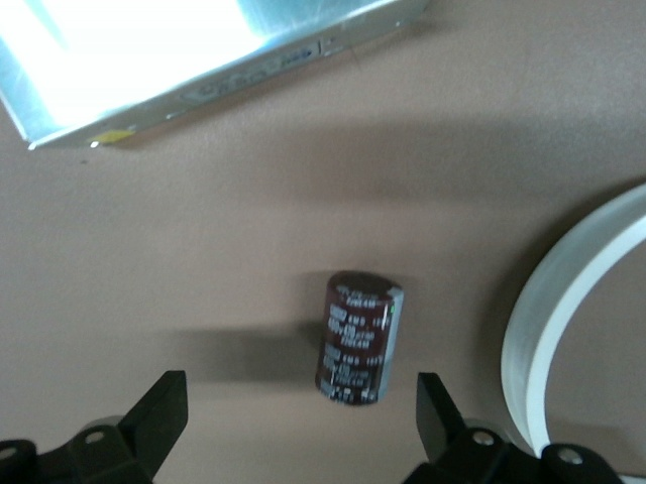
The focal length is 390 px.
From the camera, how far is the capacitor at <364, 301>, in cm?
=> 14.2 centimeters
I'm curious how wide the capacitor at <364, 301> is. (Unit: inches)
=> 1.1 inches
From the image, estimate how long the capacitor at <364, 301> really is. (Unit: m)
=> 0.051 meters
